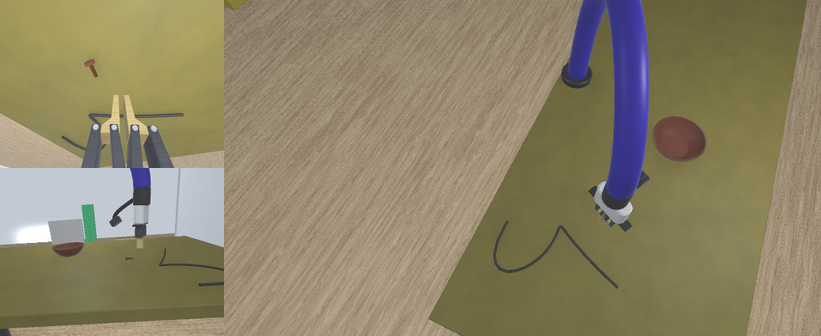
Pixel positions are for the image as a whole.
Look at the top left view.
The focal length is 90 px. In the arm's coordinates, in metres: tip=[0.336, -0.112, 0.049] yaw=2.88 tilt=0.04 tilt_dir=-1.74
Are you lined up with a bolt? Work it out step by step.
Bolt: at (91, 66)
Going straight down, the gripper lands at: (119, 84)
Gap right in the picture ~ -0.040 m
Gap up in the picture ~ 0.033 m
Picture right, in the arm's axes = (cos(yaw), sin(yaw)) = (cos(2.88), sin(2.88)) = (-0.966, 0.259)
Picture up, in the arm's axes = (-sin(yaw), cos(yaw)) = (-0.259, -0.966)
Move = gap right * picture right + gap up * picture up = -0.040 * (-0.966, 0.259) + 0.033 * (-0.259, -0.966) = (0.030, -0.042) m
New position = tip + move = (0.336, -0.112) + (0.030, -0.042) = (0.366, -0.154) m
Length of the move = sqrt(0.030**2 + (-0.042)**2) = 0.052 m
Lined up (within 0.02 m)? 0.052 >= 0.02, so no
